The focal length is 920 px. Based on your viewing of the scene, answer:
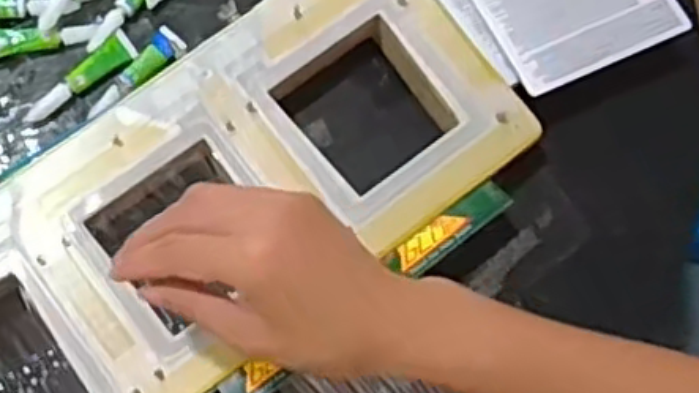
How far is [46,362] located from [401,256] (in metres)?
0.213

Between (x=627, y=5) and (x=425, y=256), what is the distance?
0.692 feet

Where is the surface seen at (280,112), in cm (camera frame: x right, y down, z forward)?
(-4.3, -5.0, 55.4)

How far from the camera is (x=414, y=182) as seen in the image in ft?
1.817

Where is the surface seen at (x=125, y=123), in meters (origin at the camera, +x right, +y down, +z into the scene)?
(-0.134, -0.043, 0.538)

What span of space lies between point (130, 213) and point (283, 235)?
6.68 inches

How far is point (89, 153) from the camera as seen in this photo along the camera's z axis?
0.530 meters

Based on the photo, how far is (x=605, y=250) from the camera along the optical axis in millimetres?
633

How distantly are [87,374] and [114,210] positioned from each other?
9.4cm

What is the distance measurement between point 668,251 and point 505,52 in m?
0.183

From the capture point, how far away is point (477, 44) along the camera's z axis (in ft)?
1.922

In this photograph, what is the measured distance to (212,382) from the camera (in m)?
0.506

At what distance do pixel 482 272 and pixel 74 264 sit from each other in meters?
0.250

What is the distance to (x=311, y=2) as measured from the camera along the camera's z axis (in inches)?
22.45

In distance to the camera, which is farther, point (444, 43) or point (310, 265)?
point (444, 43)

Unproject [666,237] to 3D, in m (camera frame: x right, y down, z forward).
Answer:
(0.213, 0.028, 0.643)

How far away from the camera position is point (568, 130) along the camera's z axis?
649mm

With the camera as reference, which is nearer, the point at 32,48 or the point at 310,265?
the point at 310,265

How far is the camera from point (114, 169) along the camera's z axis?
0.530 meters

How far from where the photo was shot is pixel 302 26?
56.7 cm

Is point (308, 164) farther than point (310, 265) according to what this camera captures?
Yes
